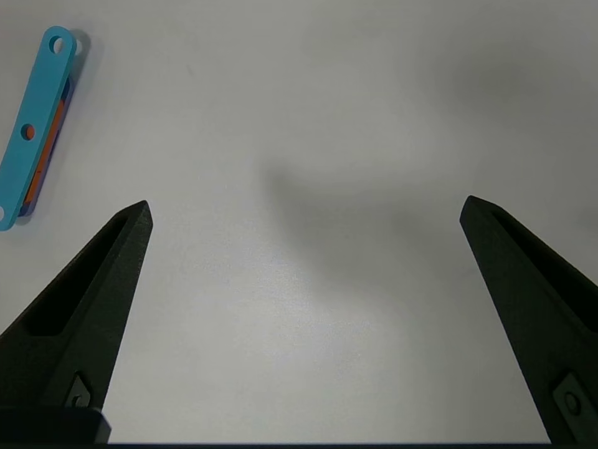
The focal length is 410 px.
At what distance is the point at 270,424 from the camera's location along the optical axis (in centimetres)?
20.7

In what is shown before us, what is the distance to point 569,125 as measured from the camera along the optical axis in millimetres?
183

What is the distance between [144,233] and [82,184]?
0.425 feet

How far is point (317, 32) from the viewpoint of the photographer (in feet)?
0.656

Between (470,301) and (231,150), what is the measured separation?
13.6cm

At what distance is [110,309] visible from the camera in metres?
0.093

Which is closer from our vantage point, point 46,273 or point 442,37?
point 442,37

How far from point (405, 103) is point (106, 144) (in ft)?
0.524

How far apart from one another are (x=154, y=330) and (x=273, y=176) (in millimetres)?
106

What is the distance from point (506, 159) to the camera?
0.614ft

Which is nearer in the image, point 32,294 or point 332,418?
point 332,418

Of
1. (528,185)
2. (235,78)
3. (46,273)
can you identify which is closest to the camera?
(528,185)

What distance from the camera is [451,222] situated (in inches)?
7.52

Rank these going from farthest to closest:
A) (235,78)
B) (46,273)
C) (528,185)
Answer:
(46,273)
(235,78)
(528,185)

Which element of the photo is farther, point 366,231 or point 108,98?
point 108,98

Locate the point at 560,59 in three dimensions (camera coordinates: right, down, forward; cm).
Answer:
(11.4, -7.2, 18.3)

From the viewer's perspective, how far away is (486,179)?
18.8cm

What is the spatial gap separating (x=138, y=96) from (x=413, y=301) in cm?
17.8

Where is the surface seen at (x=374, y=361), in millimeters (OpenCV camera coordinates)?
(36, 66, 197)

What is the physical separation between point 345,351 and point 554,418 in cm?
12.0

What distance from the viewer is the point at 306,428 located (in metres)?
0.203

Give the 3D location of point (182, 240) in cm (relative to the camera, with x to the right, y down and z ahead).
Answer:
(-6.2, 0.9, 21.3)

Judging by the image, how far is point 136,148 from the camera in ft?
0.712
